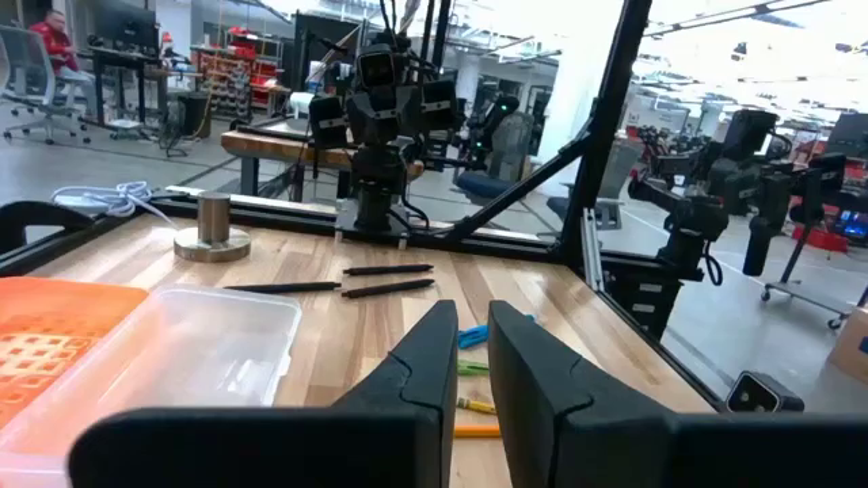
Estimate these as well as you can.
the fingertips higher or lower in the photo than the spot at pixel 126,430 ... higher
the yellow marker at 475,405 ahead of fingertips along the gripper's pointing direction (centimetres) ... 21.9
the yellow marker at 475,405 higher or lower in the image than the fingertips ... lower
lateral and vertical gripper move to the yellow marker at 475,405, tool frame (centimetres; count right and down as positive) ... [2.3, 20.7]
